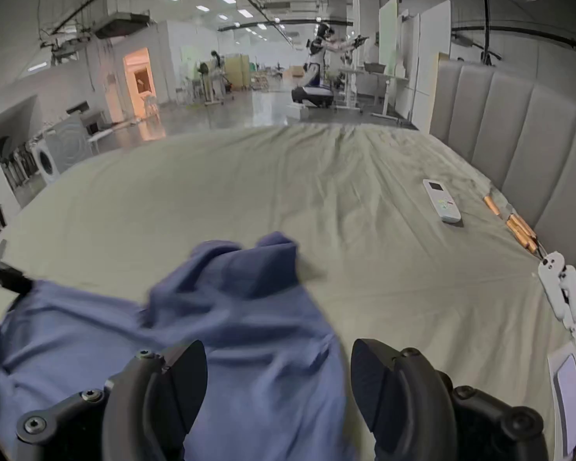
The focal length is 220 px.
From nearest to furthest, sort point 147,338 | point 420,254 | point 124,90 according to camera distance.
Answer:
1. point 147,338
2. point 420,254
3. point 124,90

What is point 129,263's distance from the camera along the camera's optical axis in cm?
28.9

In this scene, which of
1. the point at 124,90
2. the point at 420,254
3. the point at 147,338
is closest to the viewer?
the point at 147,338

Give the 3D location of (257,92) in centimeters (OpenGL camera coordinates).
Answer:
(-82.6, 388.7, -546.2)

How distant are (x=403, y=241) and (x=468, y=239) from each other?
0.468 ft

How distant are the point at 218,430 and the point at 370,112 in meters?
4.146

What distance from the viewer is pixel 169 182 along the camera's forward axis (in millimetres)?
486

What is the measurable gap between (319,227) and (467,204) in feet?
1.176

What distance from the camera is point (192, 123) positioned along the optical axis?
11.308 ft

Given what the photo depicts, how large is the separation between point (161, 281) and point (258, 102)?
5016 mm

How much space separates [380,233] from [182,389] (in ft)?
1.066

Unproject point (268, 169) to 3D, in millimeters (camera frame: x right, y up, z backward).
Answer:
(-44, 142, -501)

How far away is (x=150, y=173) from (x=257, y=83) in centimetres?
669.4

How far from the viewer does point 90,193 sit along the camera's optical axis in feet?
1.667

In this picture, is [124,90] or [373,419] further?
[124,90]

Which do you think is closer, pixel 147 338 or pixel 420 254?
pixel 147 338

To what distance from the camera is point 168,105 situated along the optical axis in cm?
548.4

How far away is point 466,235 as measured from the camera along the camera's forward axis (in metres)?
0.317

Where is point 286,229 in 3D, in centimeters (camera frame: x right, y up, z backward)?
(-0.2, 0.2, -33.8)

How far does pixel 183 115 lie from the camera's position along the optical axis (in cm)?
414.8

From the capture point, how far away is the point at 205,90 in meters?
5.084

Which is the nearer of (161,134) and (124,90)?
(161,134)

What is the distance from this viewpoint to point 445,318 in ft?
0.691
